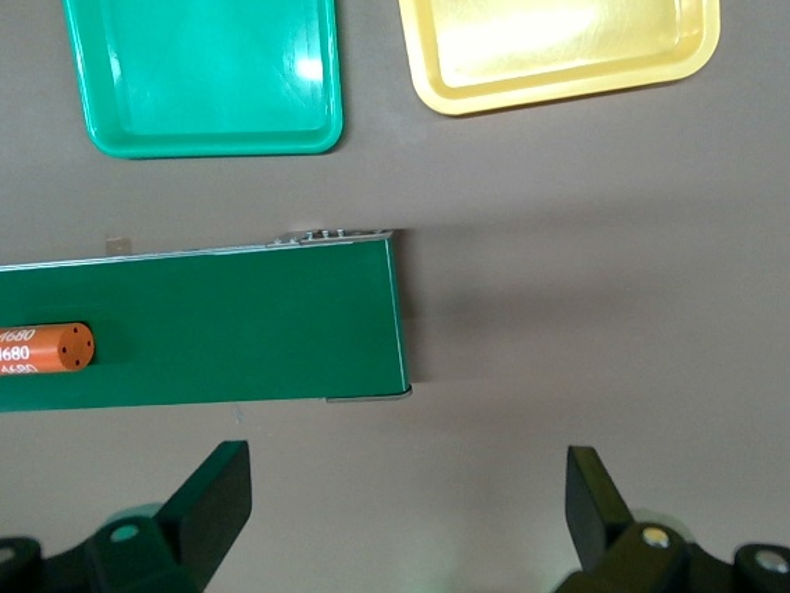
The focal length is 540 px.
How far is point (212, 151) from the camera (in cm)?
51.5
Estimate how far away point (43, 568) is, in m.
0.102
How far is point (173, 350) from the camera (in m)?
0.514
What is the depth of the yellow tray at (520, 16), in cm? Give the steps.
Actual size ≈ 26.9 cm
Edge pixels: (402, 20), (718, 20)
Size in pixels = 718 - 402 = 316 px
Depth = focal length * actual size / size in pixels = 540 * 26.9 / 316 = 46.0 cm
